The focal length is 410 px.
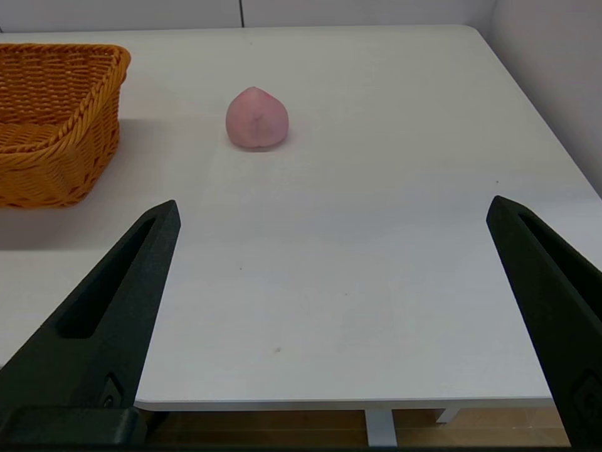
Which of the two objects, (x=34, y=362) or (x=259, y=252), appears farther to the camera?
(x=259, y=252)

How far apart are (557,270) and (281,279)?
0.728 feet

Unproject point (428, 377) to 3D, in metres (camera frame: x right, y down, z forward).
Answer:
(0.078, 0.092, 0.246)

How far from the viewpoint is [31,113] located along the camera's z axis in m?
0.436

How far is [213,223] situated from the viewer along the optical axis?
0.341 m

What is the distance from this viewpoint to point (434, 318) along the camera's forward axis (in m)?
0.275

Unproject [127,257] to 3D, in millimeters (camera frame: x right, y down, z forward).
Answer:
(-42, 8, 97)

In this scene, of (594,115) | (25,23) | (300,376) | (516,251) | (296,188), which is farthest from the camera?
(25,23)

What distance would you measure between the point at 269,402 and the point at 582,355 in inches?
7.50

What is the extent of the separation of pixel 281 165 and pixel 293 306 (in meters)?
0.161

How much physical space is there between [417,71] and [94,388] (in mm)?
548

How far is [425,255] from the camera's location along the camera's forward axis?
1.029 ft

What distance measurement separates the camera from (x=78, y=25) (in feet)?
2.105

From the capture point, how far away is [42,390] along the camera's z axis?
0.210ft

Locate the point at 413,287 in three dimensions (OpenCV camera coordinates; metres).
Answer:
(0.081, 0.044, 0.293)

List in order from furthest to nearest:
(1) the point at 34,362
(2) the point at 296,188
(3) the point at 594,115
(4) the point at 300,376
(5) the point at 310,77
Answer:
(5) the point at 310,77 > (3) the point at 594,115 > (2) the point at 296,188 > (4) the point at 300,376 > (1) the point at 34,362

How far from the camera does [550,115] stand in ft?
1.563

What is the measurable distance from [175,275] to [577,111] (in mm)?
440

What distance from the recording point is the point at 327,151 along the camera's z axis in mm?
410

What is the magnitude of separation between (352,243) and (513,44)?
44.0 cm

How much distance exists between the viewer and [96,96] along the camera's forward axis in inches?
13.75

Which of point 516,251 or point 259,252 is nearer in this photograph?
point 516,251

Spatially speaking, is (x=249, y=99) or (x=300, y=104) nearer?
(x=249, y=99)
